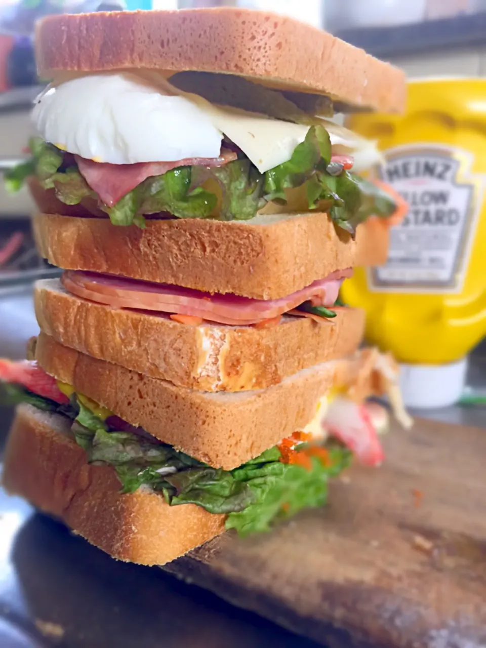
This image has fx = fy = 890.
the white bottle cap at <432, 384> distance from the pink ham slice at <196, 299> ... 23.5 cm
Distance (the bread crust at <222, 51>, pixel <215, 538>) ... 16.9 cm
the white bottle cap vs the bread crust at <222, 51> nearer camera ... the bread crust
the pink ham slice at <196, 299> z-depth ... 31.4 cm
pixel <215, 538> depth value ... 32.1 cm
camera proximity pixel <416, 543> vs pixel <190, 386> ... pixel <190, 386>
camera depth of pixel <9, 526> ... 34.8 cm
